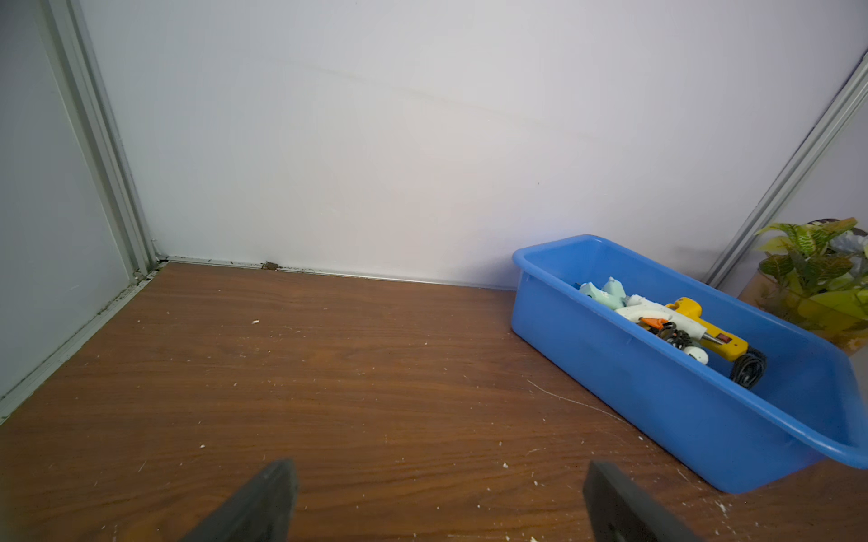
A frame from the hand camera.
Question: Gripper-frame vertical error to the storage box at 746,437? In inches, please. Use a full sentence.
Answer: The up/down move of the end effector in its own frame that lines it up with the storage box at 746,437 is 6.7 inches down.

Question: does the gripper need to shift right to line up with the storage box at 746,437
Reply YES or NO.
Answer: YES

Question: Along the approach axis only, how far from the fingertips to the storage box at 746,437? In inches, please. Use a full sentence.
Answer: In the gripper's forward direction, the gap from the tips to the storage box at 746,437 measures 5.9 inches.

